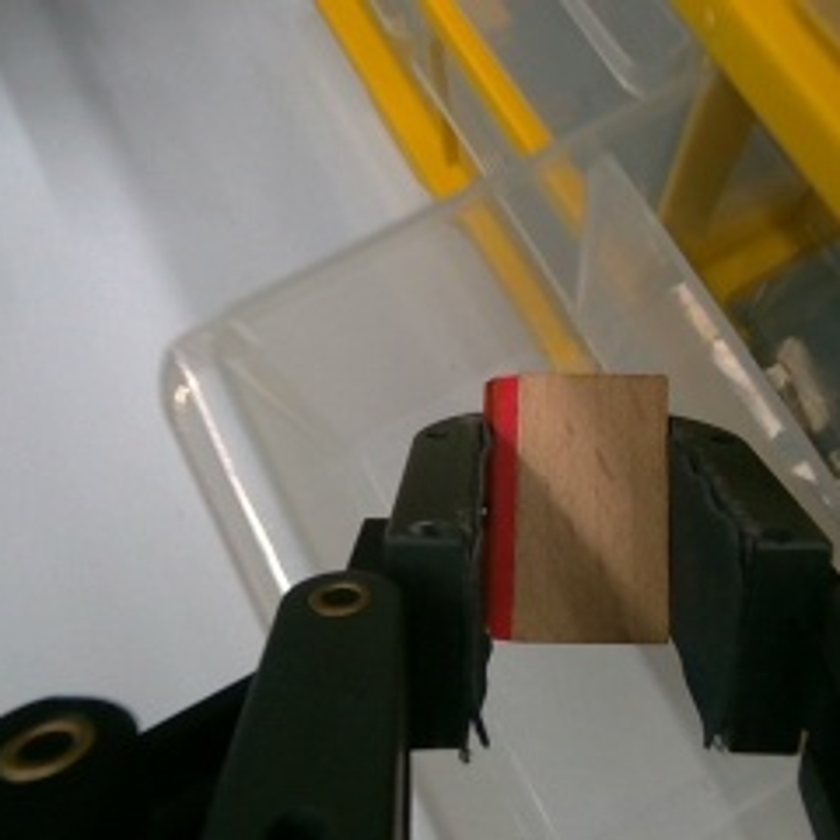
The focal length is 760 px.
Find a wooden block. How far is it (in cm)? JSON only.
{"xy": [575, 481], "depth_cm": 8.3}
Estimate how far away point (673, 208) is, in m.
0.158
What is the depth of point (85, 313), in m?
0.333
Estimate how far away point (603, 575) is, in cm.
8.1
